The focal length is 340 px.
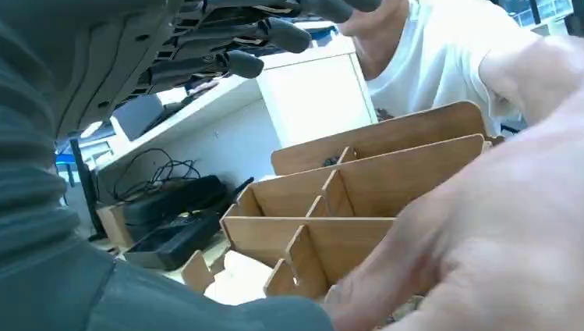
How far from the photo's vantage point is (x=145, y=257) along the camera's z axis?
0.508 meters

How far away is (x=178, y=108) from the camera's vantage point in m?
0.543

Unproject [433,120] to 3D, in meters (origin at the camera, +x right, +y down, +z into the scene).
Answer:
(0.089, -0.028, 0.211)

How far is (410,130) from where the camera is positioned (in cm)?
22.1

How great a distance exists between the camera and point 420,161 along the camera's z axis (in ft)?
0.660

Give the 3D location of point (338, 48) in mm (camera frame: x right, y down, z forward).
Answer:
(67, -167, 484)

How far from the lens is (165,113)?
0.544 m

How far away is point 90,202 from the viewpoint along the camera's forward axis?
79.8 centimetres

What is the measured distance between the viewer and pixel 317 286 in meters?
0.202

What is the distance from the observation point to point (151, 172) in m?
0.813

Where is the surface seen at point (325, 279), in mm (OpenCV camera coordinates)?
(21, 70, 207)

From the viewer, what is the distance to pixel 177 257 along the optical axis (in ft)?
1.613
